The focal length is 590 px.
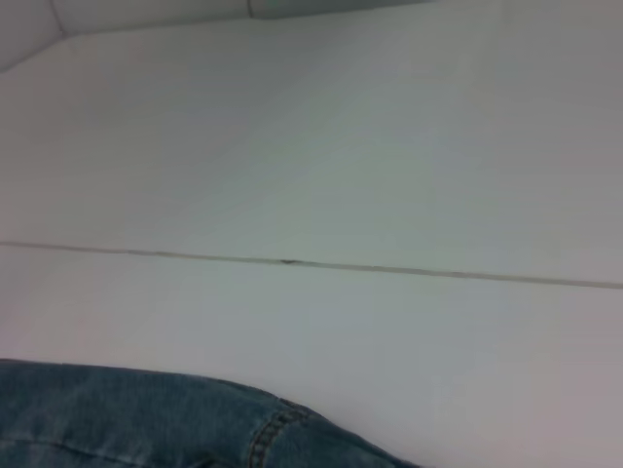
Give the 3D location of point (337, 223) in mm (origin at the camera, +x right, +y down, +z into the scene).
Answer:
(15, -9, 447)

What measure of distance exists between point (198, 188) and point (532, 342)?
1.074 ft

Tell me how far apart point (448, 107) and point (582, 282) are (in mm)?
271

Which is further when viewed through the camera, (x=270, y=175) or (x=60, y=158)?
(x=60, y=158)

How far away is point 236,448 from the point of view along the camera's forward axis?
0.255m

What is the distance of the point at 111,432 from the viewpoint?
0.307 metres

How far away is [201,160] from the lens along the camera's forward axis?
1.910 ft

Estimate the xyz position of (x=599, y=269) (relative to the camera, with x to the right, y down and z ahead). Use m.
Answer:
(0.167, 0.020, 0.354)

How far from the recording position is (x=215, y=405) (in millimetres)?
281

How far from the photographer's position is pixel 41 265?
18.93 inches

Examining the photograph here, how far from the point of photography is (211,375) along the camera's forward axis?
1.133 ft

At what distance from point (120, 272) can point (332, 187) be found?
181 mm

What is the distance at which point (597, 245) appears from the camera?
1.222 feet

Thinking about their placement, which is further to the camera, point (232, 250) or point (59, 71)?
point (59, 71)

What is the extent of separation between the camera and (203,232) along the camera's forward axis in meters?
0.474

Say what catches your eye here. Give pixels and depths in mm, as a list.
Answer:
- shorts [146, 418]: 299 mm

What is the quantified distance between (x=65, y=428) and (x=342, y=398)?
0.151 metres

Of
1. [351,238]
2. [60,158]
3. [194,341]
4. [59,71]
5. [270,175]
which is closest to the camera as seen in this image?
[194,341]
